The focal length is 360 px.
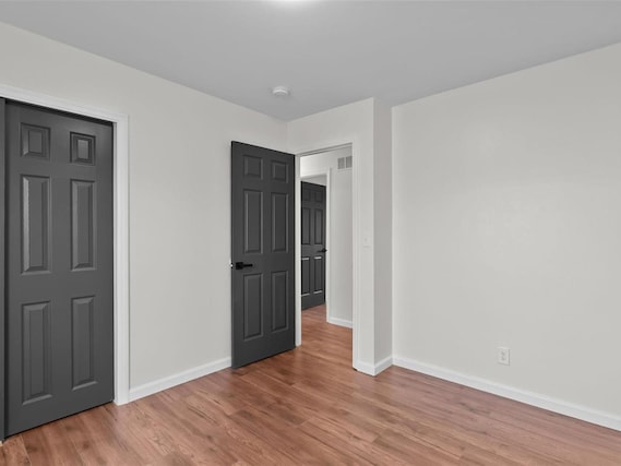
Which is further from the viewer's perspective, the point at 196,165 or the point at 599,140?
the point at 196,165

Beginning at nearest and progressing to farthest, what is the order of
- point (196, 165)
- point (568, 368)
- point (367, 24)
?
point (367, 24), point (568, 368), point (196, 165)

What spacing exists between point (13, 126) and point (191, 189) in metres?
1.19

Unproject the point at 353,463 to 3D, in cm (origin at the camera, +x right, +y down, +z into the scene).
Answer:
(23, 126, 194)

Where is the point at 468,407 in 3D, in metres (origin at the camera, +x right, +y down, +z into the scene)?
(1.14, 1.26, 2.56)

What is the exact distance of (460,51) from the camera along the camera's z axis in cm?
238

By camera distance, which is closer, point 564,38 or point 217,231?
point 564,38

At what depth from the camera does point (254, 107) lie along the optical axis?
3.40 meters

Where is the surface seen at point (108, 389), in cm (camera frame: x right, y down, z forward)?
(-146, 113, 257)

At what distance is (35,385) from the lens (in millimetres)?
2251

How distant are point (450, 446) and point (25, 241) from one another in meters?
2.86

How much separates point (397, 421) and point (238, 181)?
229cm

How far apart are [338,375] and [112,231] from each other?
7.09 ft

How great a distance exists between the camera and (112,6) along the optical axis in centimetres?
191

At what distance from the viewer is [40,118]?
226 centimetres

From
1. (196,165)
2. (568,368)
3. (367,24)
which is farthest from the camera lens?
(196,165)

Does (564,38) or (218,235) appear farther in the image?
(218,235)

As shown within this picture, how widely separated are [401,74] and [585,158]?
140 centimetres

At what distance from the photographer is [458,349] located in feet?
9.82

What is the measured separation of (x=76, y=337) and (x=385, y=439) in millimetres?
2133

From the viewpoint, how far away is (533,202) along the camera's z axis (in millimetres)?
2616

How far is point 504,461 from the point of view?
1965 mm

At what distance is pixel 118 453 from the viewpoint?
2019 mm
